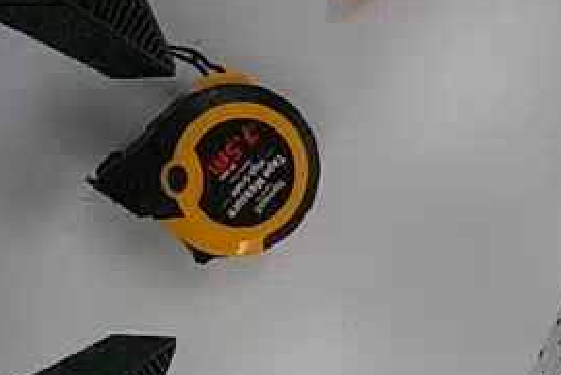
Q1. How wide is the tape measure at pixel (216, 172), so I know how far to open the claw?
A1. 0.072 meters

Q2. depth from camera for the tape measure at pixel (216, 172)
A2. 0.183 meters

